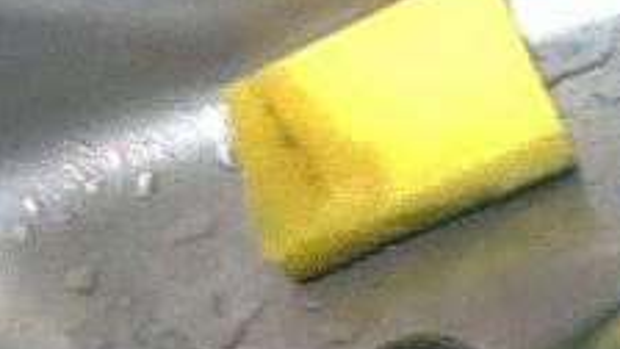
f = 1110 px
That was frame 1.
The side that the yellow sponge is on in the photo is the right.
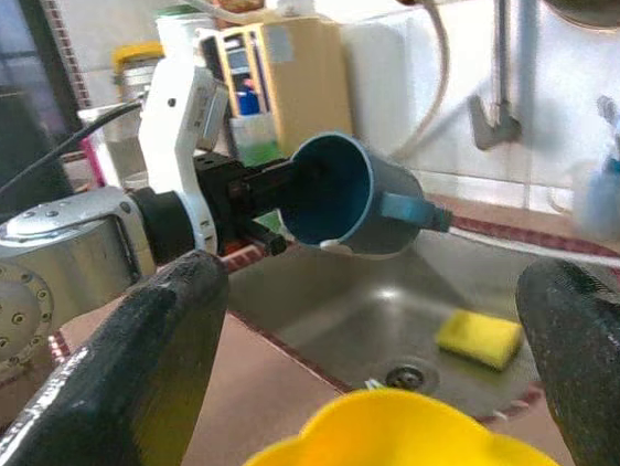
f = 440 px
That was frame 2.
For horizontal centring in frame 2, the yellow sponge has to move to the left.
